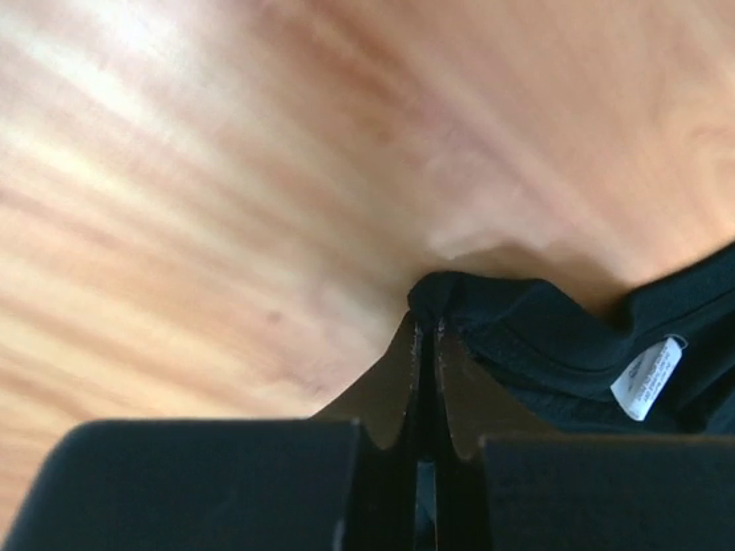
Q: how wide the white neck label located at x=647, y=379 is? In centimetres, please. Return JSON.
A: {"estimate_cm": 1.4}
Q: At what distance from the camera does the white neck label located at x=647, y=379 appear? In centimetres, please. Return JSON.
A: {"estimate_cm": 17.5}
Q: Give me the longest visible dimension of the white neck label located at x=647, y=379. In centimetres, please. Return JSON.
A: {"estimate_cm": 3.0}
